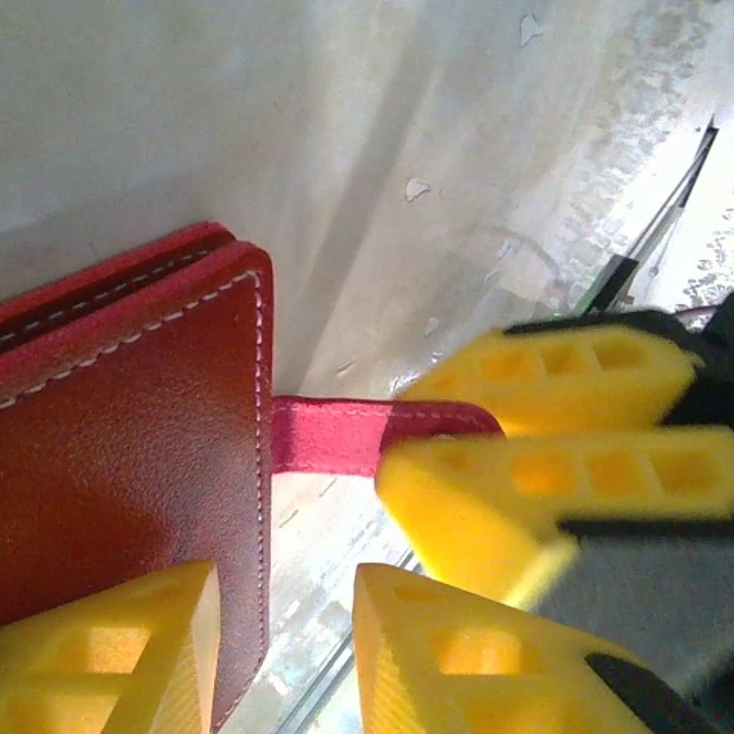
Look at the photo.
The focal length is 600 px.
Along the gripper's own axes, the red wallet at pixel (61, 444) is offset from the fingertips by 0.025 m left, 0.036 m up and 0.013 m back.
